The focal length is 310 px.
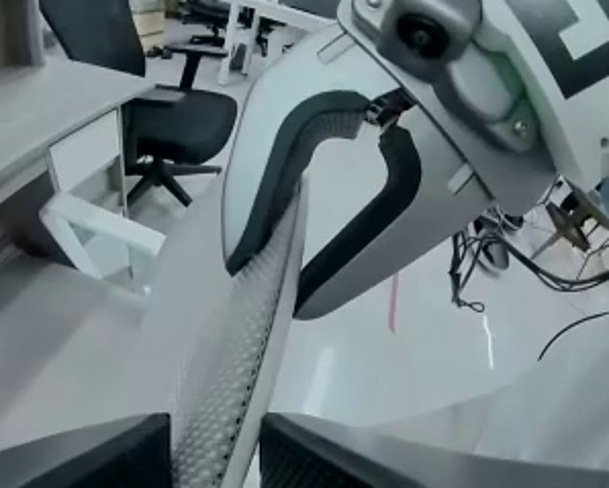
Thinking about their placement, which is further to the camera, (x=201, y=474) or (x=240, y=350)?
(x=240, y=350)

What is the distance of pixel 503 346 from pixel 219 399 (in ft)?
5.854

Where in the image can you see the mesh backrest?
(258, 290)

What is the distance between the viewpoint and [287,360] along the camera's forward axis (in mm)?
1034

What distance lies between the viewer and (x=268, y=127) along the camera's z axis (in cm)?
12.2

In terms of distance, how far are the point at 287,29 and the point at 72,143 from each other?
2.344 meters

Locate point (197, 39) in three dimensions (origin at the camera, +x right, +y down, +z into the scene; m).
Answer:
(-1.083, -2.337, 2.981)

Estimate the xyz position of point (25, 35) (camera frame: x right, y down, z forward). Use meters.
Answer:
(-0.644, -0.546, 0.478)

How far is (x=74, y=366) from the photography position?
1.402 feet

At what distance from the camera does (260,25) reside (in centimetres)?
247.8

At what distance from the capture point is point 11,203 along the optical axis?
0.537 meters

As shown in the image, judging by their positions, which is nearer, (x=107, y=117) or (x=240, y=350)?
(x=240, y=350)

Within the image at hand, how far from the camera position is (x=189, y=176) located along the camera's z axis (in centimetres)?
145.7

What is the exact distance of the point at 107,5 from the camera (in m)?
0.808

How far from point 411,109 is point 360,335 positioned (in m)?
1.174

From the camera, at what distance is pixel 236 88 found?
2.393 metres

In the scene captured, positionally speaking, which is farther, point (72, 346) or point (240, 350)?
point (72, 346)

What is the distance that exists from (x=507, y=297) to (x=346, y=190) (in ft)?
3.719
